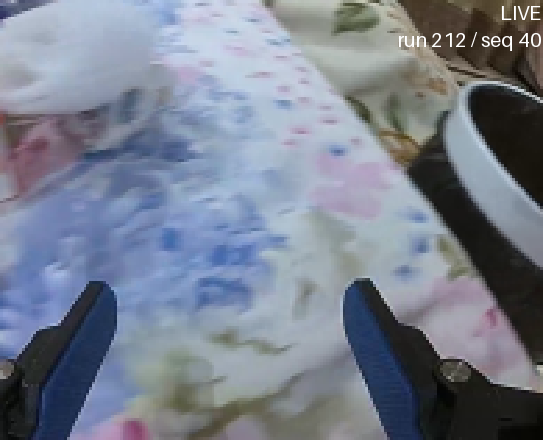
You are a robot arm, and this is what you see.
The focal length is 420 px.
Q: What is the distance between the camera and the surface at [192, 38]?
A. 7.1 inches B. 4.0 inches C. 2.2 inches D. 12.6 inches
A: D. 12.6 inches
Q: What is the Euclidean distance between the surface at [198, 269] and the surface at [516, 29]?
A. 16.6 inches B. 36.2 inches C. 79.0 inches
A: C. 79.0 inches
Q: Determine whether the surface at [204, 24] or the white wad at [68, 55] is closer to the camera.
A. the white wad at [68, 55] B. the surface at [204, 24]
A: A. the white wad at [68, 55]
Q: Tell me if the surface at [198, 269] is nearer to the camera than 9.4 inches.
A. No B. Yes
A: B. Yes
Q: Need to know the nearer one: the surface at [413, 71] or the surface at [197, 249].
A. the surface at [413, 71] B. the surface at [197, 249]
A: B. the surface at [197, 249]
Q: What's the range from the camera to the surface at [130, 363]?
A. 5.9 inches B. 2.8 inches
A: A. 5.9 inches
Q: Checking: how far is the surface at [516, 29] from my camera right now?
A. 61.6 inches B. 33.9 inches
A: A. 61.6 inches
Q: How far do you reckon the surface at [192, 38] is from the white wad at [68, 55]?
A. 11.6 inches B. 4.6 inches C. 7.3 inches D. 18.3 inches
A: C. 7.3 inches
